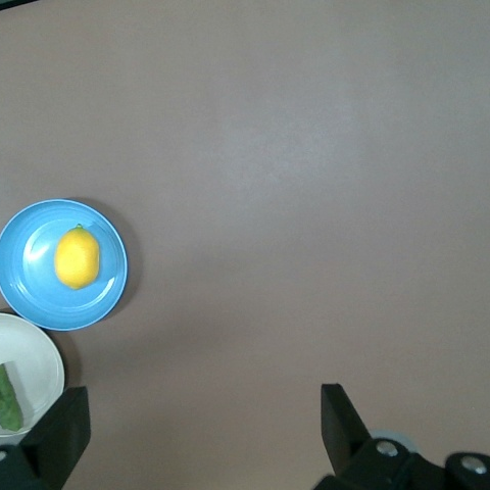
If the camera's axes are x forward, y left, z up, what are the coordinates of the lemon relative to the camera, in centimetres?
(55.0, 21.3, -0.5)

